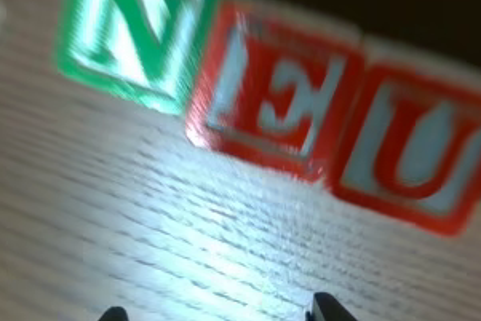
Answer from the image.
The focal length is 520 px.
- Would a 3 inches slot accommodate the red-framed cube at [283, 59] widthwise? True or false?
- True.
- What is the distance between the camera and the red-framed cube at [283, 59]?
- 3.9 inches.
